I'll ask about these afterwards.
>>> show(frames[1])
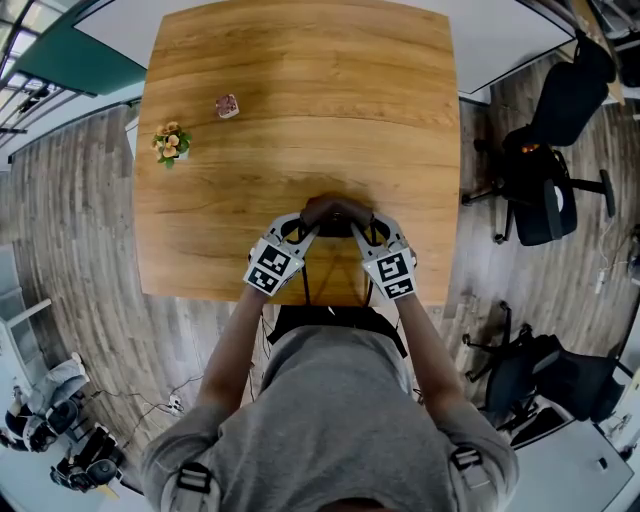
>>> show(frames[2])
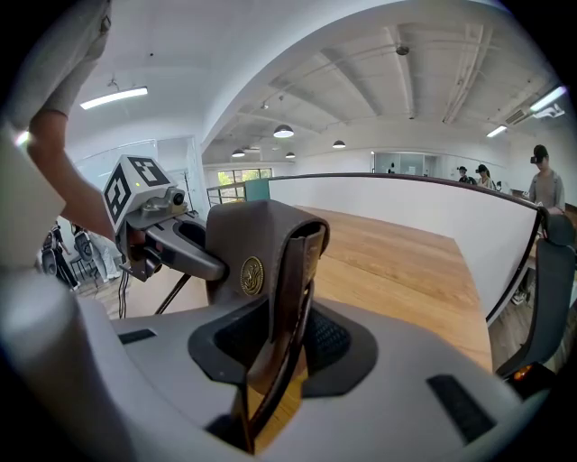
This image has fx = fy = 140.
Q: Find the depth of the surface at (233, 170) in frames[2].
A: around 5.23 meters
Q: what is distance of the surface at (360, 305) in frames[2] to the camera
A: around 0.23 meters
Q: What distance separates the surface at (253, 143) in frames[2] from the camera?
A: around 5.40 meters
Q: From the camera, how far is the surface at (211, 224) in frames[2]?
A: around 0.14 meters
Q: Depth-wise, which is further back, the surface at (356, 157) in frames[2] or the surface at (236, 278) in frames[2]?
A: the surface at (356, 157) in frames[2]
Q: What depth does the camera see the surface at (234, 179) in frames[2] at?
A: around 5.37 meters
